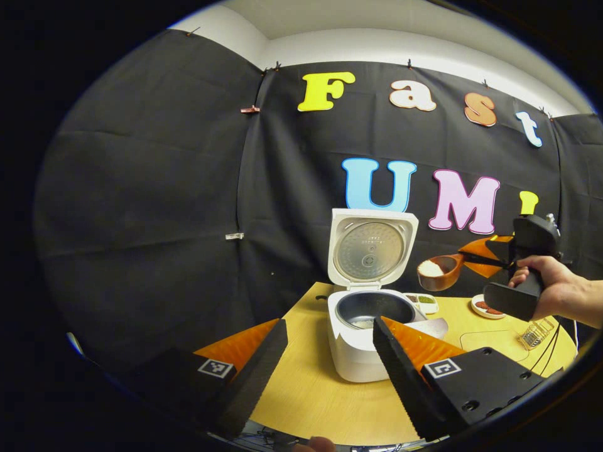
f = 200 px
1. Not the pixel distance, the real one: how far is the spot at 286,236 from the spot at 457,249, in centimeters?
84.1 cm.
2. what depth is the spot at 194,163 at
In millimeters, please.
705 mm.
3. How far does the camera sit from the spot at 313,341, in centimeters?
48.7 cm.
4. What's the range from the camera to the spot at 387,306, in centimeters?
49.9 cm.
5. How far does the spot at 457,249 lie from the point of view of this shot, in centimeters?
71.9 cm.
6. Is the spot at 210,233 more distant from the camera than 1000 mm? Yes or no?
No.
